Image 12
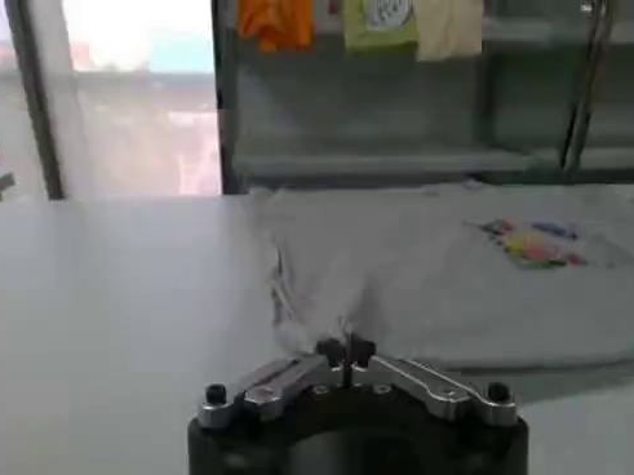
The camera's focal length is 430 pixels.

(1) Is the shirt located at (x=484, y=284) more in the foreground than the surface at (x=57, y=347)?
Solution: no
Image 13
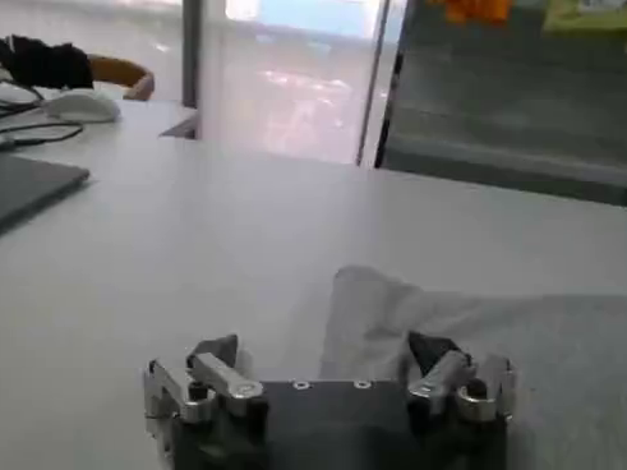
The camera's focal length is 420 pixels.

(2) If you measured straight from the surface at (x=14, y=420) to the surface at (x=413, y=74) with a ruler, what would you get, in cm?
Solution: 139.5 cm
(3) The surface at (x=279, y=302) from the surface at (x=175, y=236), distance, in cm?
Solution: 10.9 cm
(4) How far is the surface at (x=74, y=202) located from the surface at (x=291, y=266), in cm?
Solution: 19.8 cm
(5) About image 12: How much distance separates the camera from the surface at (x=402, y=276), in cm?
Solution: 40.0 cm
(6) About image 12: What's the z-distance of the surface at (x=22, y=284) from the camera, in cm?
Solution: 37.0 cm
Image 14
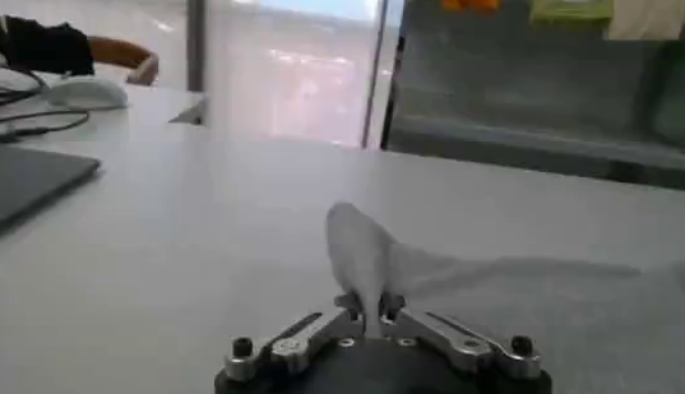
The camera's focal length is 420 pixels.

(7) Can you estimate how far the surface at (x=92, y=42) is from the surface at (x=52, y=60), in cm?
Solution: 15.5 cm
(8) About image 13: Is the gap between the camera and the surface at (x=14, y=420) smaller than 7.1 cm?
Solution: no
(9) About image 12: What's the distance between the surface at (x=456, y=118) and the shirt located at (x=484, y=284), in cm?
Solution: 133.4 cm
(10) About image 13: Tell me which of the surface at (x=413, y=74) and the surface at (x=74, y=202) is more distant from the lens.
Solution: the surface at (x=413, y=74)
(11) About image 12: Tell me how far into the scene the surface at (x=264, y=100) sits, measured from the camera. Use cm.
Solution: 143.8 cm
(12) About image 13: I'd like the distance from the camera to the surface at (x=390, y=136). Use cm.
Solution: 105.8 cm
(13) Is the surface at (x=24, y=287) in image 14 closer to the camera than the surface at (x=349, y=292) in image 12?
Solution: yes
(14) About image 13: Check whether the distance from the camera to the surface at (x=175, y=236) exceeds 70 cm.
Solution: no
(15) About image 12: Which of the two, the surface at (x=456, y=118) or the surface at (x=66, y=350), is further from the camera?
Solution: the surface at (x=456, y=118)
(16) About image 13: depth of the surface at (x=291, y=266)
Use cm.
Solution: 31.8 cm
